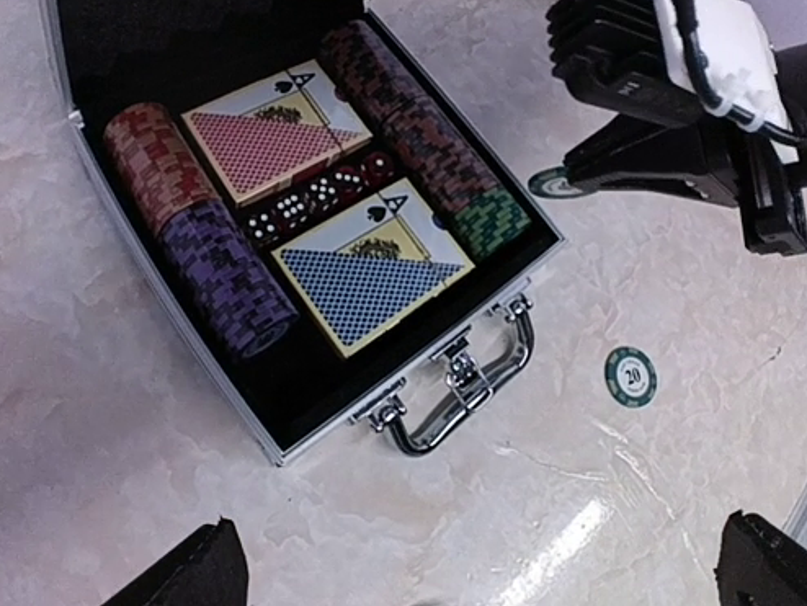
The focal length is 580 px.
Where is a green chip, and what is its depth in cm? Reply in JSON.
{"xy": [631, 378], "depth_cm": 35.7}
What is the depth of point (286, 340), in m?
0.27
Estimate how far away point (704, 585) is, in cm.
31.8
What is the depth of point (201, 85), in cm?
28.2
